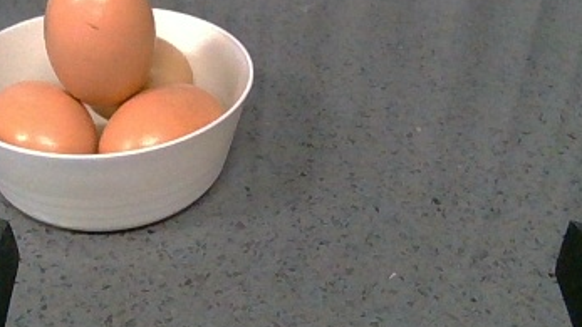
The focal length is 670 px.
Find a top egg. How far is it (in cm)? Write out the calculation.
Location: (101, 34)
Endpoints: (44, 37), (156, 37)
Size in pixels = 156 − 44 = 112 px
Actual size ≈ 4.2 cm
Depth = focal length × actual size / size in pixels = 670 × 4.2 / 112 = 25.1 cm
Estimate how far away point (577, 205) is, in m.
0.273
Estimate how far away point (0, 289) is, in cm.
9.6
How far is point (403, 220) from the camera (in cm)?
26.3
